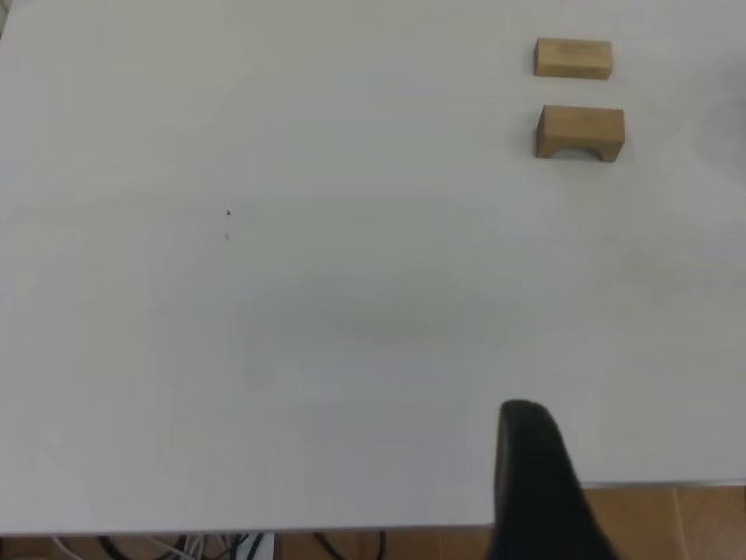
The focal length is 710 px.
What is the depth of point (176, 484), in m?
0.45
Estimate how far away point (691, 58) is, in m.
0.59
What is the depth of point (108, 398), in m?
0.47
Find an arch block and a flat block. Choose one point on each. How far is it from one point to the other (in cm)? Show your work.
Arch block: at (581, 132), depth: about 52.9 cm
Flat block: at (571, 58), depth: about 57.5 cm
Gap in the image plane: about 6.9 cm
Depth gap = 57.5 - 52.9 = 4.6 cm
Distance = sqrt(gap in the image plane^2 + depth gap^2) = sqrt(6.9^2 + 4.6^2) = 8.3 cm
